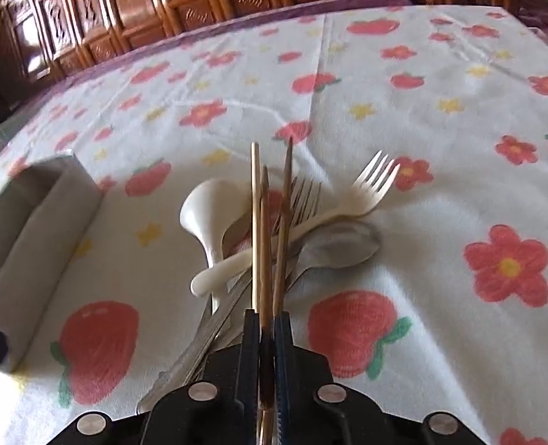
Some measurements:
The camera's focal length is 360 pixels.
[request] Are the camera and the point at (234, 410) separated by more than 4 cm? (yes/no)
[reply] Yes
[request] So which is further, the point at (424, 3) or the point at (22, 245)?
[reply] The point at (424, 3)
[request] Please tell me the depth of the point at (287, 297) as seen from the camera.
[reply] 19.5 cm
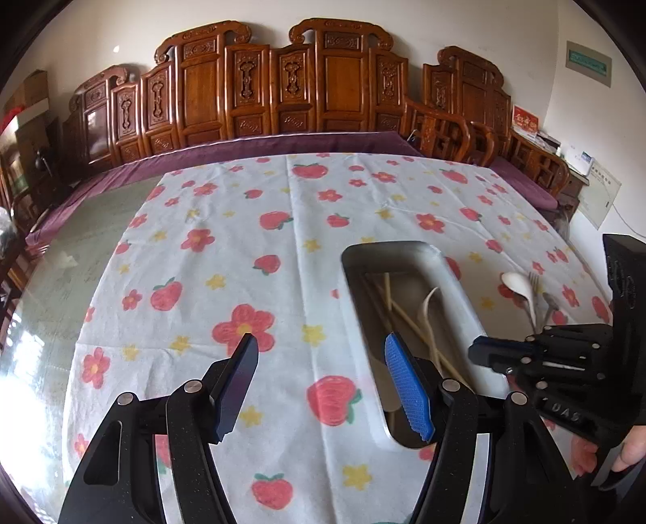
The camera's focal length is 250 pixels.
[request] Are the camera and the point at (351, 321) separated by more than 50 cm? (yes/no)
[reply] No
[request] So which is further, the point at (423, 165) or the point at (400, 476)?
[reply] The point at (423, 165)
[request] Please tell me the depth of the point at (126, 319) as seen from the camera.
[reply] 23.9 cm
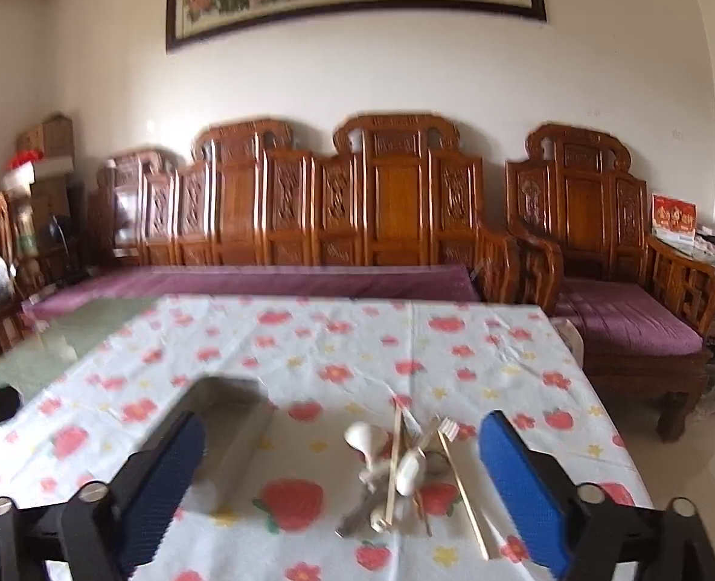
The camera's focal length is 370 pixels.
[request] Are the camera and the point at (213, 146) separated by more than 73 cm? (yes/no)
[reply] Yes
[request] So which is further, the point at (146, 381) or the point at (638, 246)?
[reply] The point at (638, 246)
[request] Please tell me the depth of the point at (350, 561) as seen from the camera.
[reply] 29.2 cm
